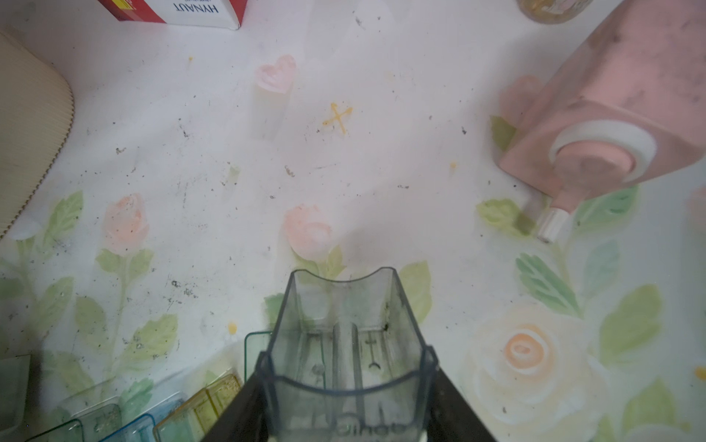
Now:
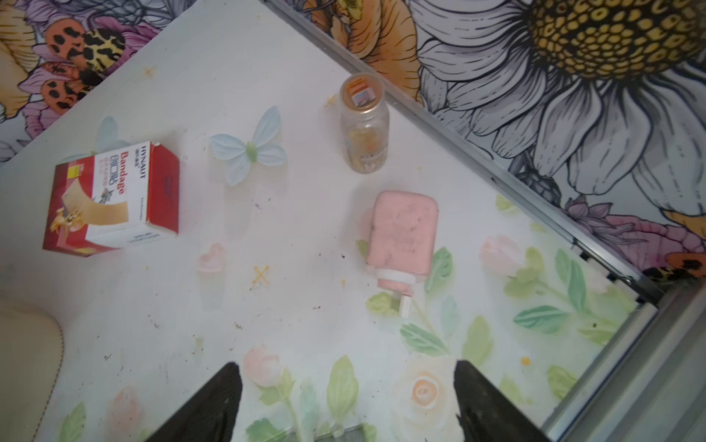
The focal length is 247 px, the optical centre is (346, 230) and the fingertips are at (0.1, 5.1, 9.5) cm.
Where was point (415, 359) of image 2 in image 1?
[525, 305]
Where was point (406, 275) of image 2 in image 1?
[646, 140]
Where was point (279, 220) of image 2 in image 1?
[384, 52]
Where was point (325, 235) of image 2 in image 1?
[446, 94]
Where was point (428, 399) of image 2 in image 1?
[527, 362]
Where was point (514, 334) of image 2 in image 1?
[699, 331]
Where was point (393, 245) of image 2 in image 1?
[656, 76]
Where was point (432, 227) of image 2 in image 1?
out of view
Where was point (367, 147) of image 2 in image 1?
out of view
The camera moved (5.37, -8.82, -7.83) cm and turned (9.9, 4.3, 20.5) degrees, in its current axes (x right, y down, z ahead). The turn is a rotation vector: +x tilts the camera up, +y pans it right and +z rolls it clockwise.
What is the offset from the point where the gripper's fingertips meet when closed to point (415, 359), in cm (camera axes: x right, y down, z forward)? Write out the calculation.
Match in image 1: (525, 305)
Lens distortion: small
With the camera's turn undone = (525, 305) rotated by (-9.9, -4.3, -20.5) degrees = (527, 282)
Parallax in x = 527 - 415 = 112 px
Pixels from centre = 527 - 346 = 181 px
Depth = (focal length × move right - pixels from centre × move ahead) / parallax = (247 × 5.37 - 181 × (-7.83)) / 112 = (1326.39 - (-1417.23)) / 112 = 2743.62 / 112 = 24.5 cm
Right of the camera ≈ 6.9 cm
Down from the camera ≈ 11.9 cm
Offset = (right, down, depth) - fingertips = (6.9, 11.9, 24.5) - (0.1, 5.1, 9.5) = (6.8, 6.8, 15.0) cm
Between the fingers? no
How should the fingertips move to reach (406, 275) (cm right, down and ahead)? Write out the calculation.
Match in image 1: (646, 140)
Lens distortion: small
With the camera's turn undone = (646, 140) rotated by (-9.9, -4.3, -20.5) degrees = (550, 109)
Parallax in y = 109 - 275 = -166 px
Pixels from centre = 109 - 230 = -121 px
Depth = (focal length × move down - pixels from centre × move ahead) / parallax = (247 × (-8.82) - (-121) × (-7.83)) / (-166) = (-2178.54 - 947.43) / (-166) = -3125.97 / (-166) = 18.8 cm
Right of the camera ≈ 4.6 cm
Down from the camera ≈ 3.2 cm
Offset = (right, down, depth) - fingertips = (4.6, 3.2, 18.8) - (0.1, 5.1, 9.5) = (4.5, -1.9, 9.3) cm
Between the fingers? no
